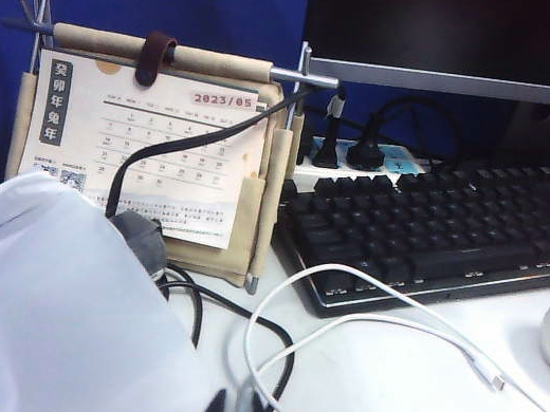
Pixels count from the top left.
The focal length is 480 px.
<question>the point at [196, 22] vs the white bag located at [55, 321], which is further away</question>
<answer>The point at [196, 22] is further away.</answer>
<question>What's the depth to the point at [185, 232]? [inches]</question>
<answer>I'd estimate 13.5 inches.</answer>
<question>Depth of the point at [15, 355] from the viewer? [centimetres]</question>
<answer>22.0 centimetres.</answer>
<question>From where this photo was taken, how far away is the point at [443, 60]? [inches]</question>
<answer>15.6 inches, roughly.</answer>
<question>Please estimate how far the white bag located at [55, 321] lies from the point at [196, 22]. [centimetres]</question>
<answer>About 36.7 centimetres, straight-line.</answer>
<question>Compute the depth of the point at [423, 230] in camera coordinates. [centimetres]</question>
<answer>I'd estimate 38.9 centimetres.</answer>
